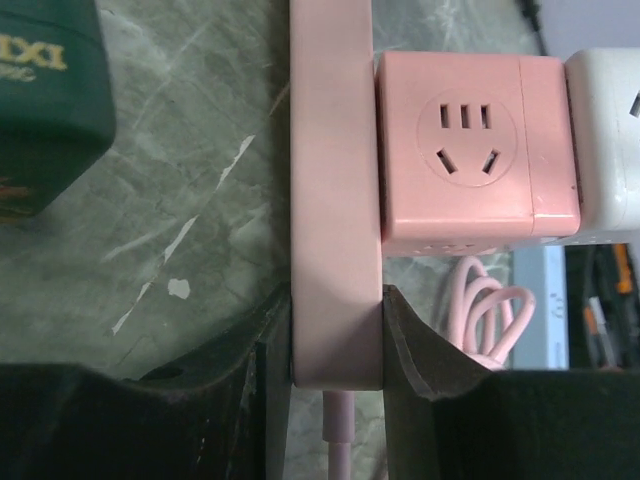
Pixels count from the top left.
Prompt: If the pink cube adapter were in the middle of the frame, which direction, right or left, would the camera turn to put the pink power strip there instead?
Response: left

Prompt: After rotating the photo 90 degrees clockwise, is the pink power strip higher or lower than the pink cube adapter?
Response: higher

Prompt: To put the dark green box @ (5, 89) at the image centre by sliding the object itself, should it move right or left?
Response: right

